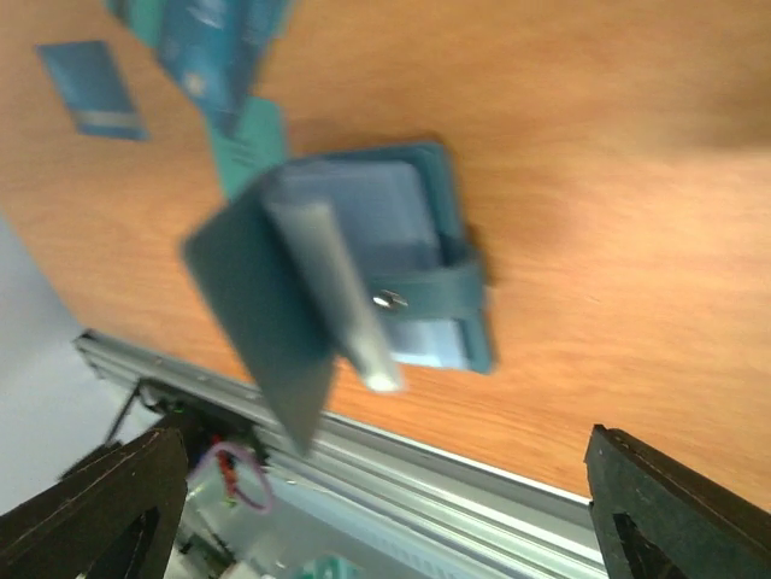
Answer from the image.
To put the teal card at (255, 147) at the image centre by turning the camera, should the camera turn left or right?
Left.
If a perception system reported the blue VIP card at (84, 72)'s side relative to the gripper in the camera view without error, which side would it report, left or right?
Left.
